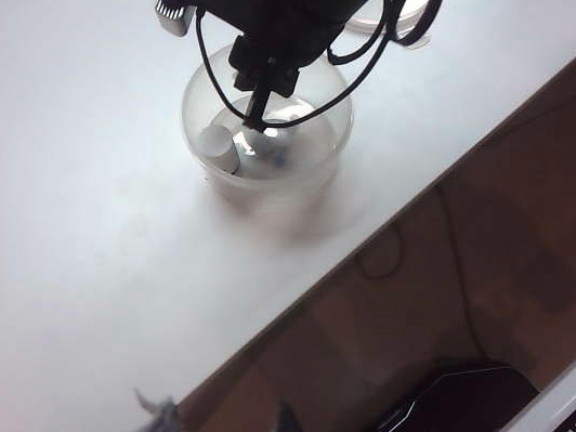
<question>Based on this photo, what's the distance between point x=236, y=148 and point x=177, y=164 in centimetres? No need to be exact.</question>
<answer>around 6cm</answer>
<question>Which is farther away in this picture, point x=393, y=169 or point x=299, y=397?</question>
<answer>point x=299, y=397</answer>
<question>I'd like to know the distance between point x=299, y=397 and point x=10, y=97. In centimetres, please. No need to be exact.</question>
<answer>around 85cm</answer>
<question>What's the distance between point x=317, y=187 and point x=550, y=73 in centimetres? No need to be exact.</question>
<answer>around 29cm</answer>
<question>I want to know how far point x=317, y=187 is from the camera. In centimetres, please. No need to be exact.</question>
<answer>around 49cm</answer>
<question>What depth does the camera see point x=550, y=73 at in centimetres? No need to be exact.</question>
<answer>around 54cm</answer>
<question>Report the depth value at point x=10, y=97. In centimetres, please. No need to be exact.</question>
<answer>around 52cm</answer>
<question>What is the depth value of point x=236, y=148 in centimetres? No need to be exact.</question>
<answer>around 50cm</answer>
